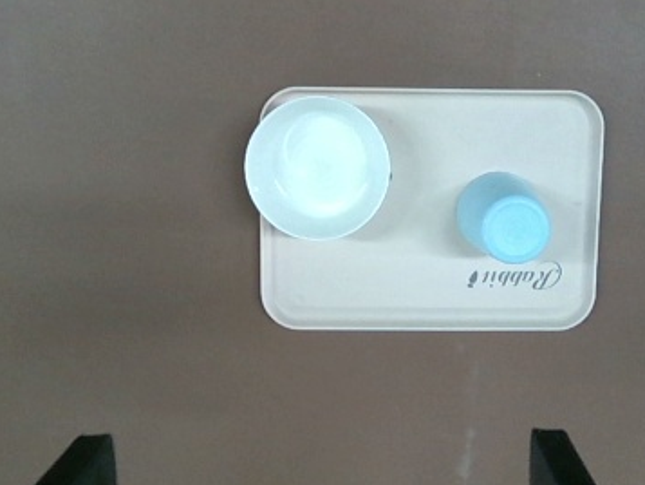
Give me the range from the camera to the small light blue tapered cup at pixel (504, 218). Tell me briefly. Estimated at 55.1 cm.
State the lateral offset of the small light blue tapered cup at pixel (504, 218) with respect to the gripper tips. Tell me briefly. 11.5 cm right or so.
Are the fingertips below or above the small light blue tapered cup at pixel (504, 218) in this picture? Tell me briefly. In the picture, the fingertips are below the small light blue tapered cup at pixel (504, 218).
